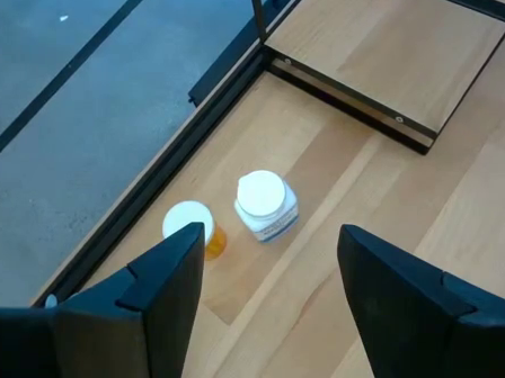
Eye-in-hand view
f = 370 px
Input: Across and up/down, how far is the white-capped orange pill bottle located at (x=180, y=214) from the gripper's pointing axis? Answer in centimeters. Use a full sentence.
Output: The alignment correction needed for the white-capped orange pill bottle located at (x=180, y=214) in the gripper's frame is 6.2 cm to the left and 8.1 cm down.
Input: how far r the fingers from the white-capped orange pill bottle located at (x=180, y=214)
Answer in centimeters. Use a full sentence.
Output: Right now, the white-capped orange pill bottle located at (x=180, y=214) is 21.5 cm from the gripper tips.
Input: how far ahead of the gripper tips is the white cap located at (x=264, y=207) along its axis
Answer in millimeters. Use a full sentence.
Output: The axial distance from the jaws to the white cap located at (x=264, y=207) is 167 mm.
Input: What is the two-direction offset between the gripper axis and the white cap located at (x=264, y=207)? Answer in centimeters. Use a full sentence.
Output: To line the gripper up with the white cap located at (x=264, y=207) in its own frame, it should move 0.8 cm to the right and 6.4 cm down.
